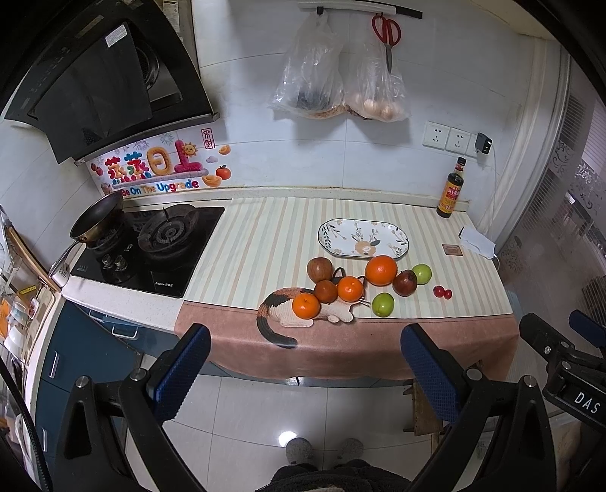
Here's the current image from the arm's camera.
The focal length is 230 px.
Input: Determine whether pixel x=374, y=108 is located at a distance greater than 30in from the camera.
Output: No.
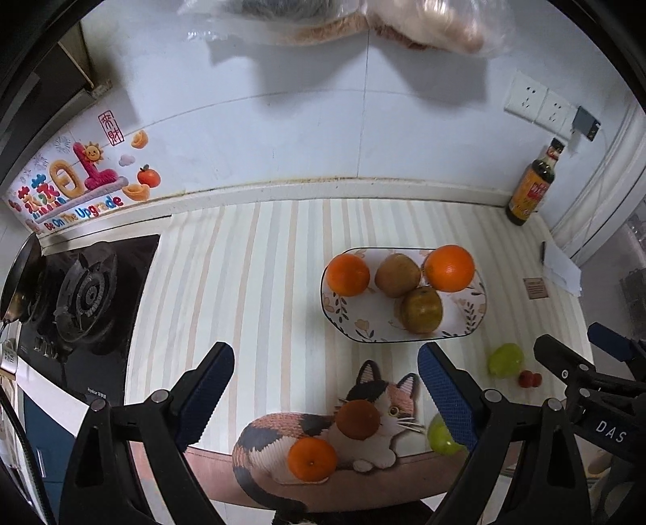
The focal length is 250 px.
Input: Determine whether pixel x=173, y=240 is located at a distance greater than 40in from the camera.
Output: No.
